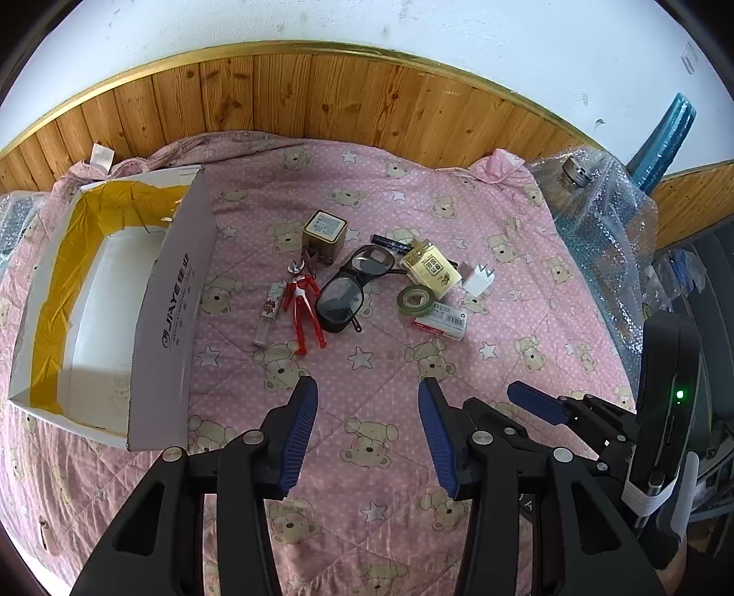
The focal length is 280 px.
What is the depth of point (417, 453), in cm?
28.5
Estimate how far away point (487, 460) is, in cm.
6.5
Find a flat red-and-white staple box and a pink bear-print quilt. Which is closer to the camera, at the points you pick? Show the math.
Flat red-and-white staple box: pixel (441, 321), depth ≈ 34.9 cm
Pink bear-print quilt: pixel (367, 376), depth ≈ 31.4 cm
Comparison: 31.4 < 34.9
Closer: pink bear-print quilt
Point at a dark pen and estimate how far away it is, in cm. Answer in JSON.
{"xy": [390, 242], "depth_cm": 39.6}
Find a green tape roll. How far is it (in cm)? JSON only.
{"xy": [416, 299], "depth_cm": 36.5}
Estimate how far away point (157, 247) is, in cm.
32.2
